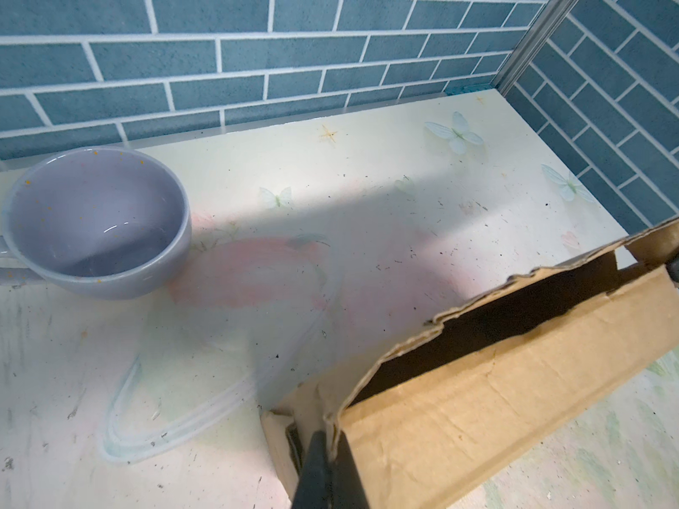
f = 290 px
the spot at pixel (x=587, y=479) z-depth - 30.6 cm.
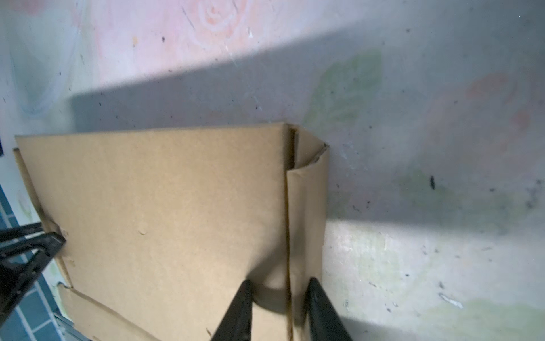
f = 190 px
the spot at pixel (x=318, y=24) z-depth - 10.0 cm.
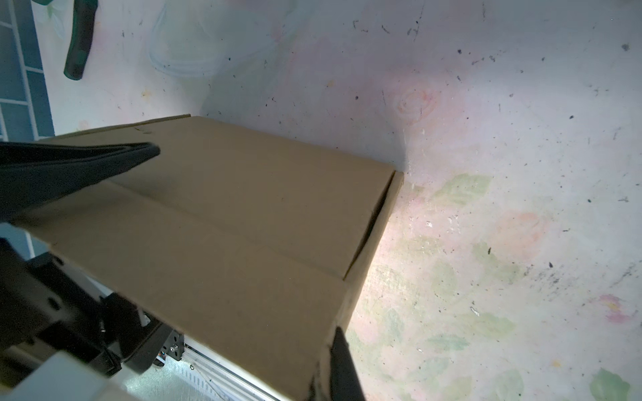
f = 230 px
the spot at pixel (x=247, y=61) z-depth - 27.4 cm.
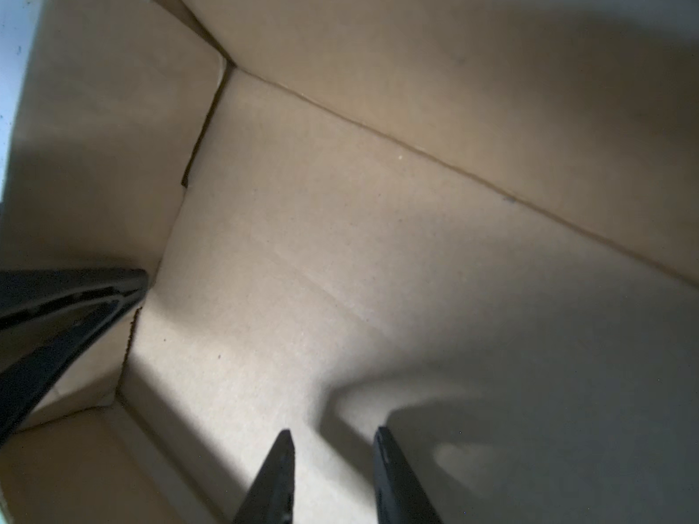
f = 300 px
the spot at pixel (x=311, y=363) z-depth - 10.4 cm.
